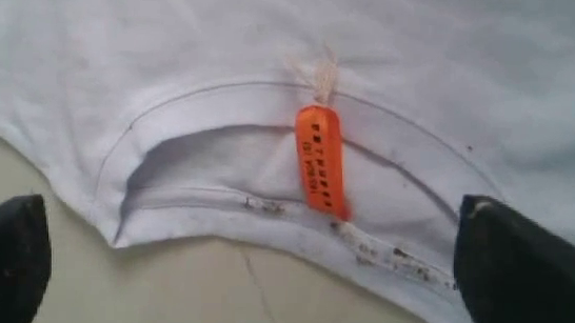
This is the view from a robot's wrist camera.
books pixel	Not visible
true width of the orange neck tag	0.018 metres
